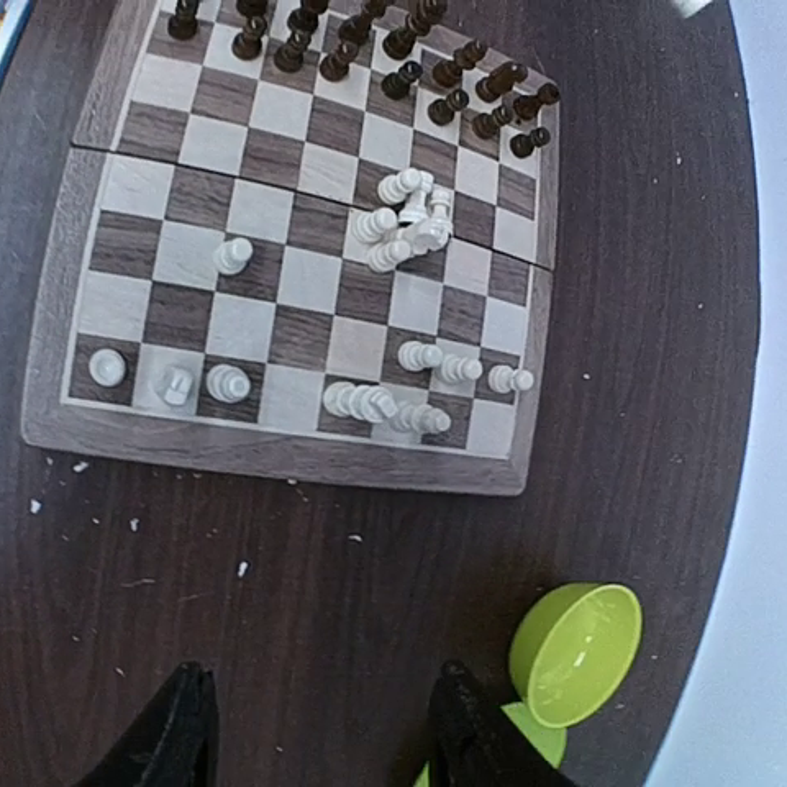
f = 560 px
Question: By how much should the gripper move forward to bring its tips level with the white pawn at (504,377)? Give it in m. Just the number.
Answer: 0.220

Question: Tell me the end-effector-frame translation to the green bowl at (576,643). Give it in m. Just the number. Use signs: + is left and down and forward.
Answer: -0.201, +0.240, +0.197

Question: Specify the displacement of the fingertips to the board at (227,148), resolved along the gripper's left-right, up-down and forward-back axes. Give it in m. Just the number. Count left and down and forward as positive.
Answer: +0.045, -0.093, +0.220

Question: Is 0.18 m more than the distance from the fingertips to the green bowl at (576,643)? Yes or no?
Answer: no

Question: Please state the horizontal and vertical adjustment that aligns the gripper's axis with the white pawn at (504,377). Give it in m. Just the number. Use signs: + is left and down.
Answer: -0.106, +0.029

